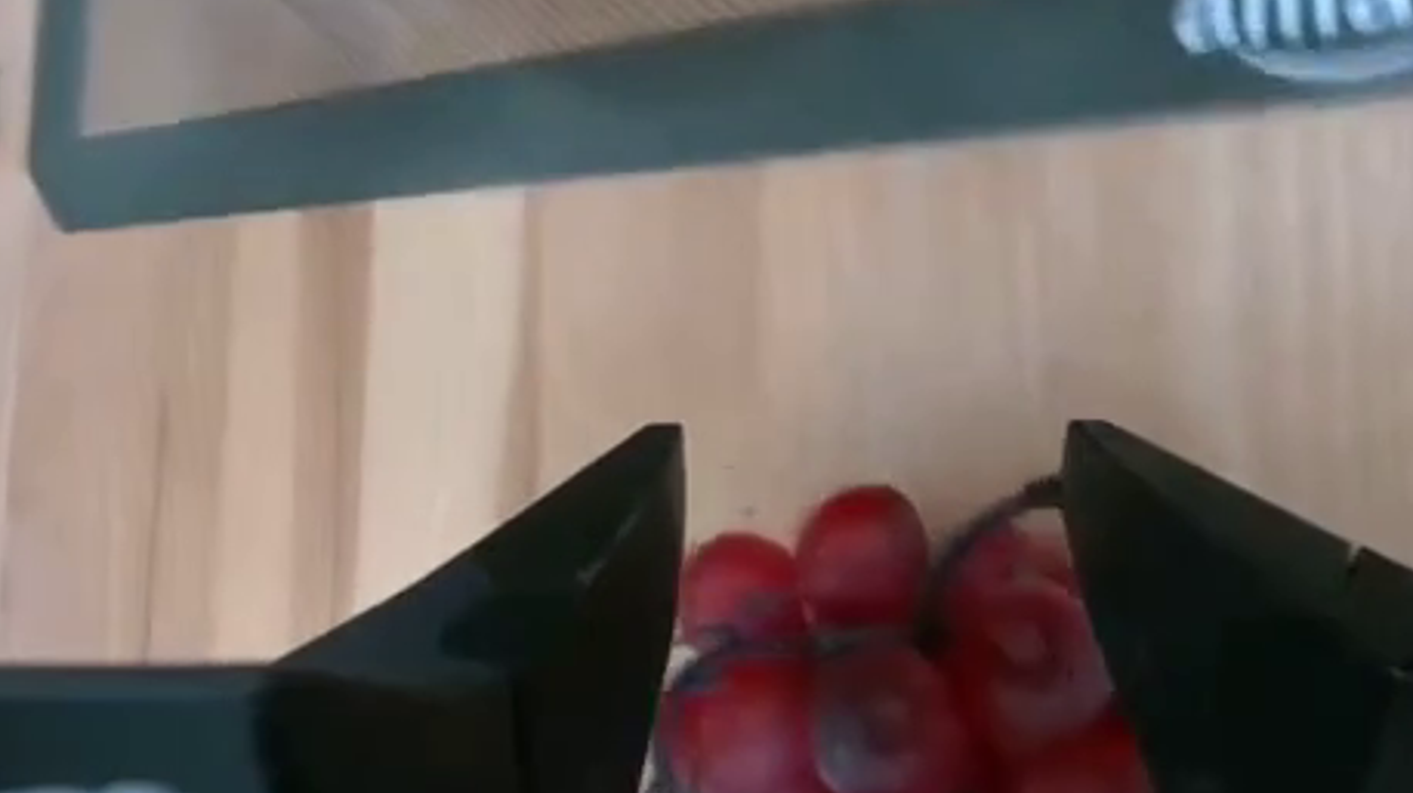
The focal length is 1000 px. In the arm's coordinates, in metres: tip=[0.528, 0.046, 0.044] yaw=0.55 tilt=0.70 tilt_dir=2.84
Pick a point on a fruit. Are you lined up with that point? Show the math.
Fruit: at (865, 541)
Spot straight below the gripper: (988, 453)
Error right in the picture ≈ -0.008 m
Error up in the picture ≈ -0.011 m
Picture right, in the arm's axes = (cos(yaw), sin(yaw)) = (cos(0.55), sin(0.55)) = (0.853, 0.523)
Picture up, in the arm's axes = (-sin(yaw), cos(yaw)) = (-0.523, 0.853)
Move = error right · picture right + error up · picture up = -0.008 · (0.853, 0.523) + (-0.011) · (-0.523, 0.853) = (-0.001, -0.014) m
Goal = tip + move = (0.528, 0.046) + (-0.001, -0.014) = (0.527, 0.032) m
Distance to move = √((-0.001)² + (-0.014)²) = 0.014 m
Lined up (within 0.02 m)? 0.014 < 0.02, so yes
